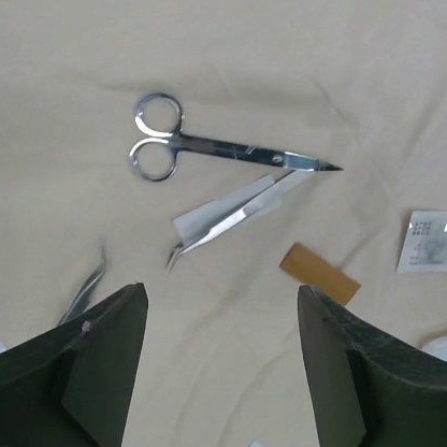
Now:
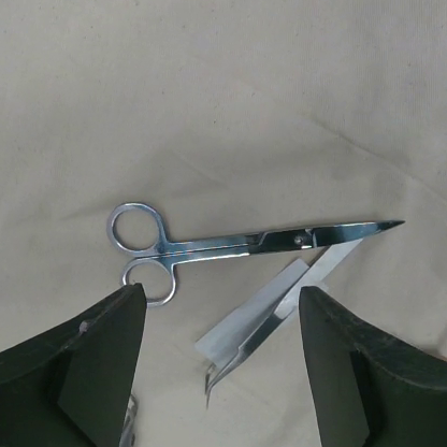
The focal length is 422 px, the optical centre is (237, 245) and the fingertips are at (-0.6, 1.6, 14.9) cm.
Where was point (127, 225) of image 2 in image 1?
[152, 110]
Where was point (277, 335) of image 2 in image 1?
[237, 230]
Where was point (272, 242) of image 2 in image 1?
[256, 154]
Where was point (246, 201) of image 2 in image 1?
[248, 119]
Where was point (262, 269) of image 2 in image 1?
[242, 173]
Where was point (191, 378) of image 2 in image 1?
[159, 250]
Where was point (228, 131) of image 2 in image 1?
[255, 65]
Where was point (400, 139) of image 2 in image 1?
[357, 110]
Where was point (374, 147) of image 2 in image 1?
[341, 110]
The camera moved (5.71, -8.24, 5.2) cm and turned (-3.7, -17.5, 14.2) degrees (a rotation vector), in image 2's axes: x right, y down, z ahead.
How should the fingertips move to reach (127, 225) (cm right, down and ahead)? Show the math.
In image 1: (152, 110)
Lens distortion: small
Without the rotation = (152, 110) rotated by (3.7, 17.5, -14.2) degrees = (247, 93)
Disparity in y = 93 − 225 = -132 px
Pixels from centre = 93 − 245 = -152 px
Depth = (focal length × move down − pixels from centre × move ahead) / disparity = (422 × (-8.24) − (-152) × 5.2) / (-132) = (-3477.28 − (-790.4)) / (-132) = -2686.88 / (-132) = 20.4 cm
Right of the camera = (x − centre x) × depth / focal length = (127 − 237) × 20.4 / 422 = -5.3 cm
Down from the camera = (y − centre y) × depth / focal length = (225 − 245) × 20.4 / 422 = -1.0 cm
Offset = (right, down, depth) − fingertips = (-5.3, -1.0, 20.4) − (-0.6, 1.6, 14.9) = (-4.7, -2.6, 5.5) cm
Would the fingertips close on that exact spot? no
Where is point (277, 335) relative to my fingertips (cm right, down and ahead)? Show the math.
In image 1: (237, 230)
Lens distortion: small
Without the rotation = (237, 230) rotated by (3.7, 17.5, -14.2) degrees = (362, 185)
Disparity in y = 185 − 335 = -150 px
Pixels from centre = 185 − 245 = -60 px
Depth = (focal length × move down − pixels from centre × move ahead) / disparity = (422 × (-8.24) − (-60) × 5.2) / (-150) = (-3477.28 − (-312)) / (-150) = -3165.28 / (-150) = 21.1 cm
Right of the camera = (x − centre x) × depth / focal length = (277 − 237) × 21.1 / 422 = 2.0 cm
Down from the camera = (y − centre y) × depth / focal length = (335 − 245) × 21.1 / 422 = 4.5 cm
Offset = (right, down, depth) − fingertips = (2.0, 4.5, 21.1) − (-0.6, 1.6, 14.9) = (2.6, 2.9, 6.2) cm
Would the fingertips close on that exact spot? no
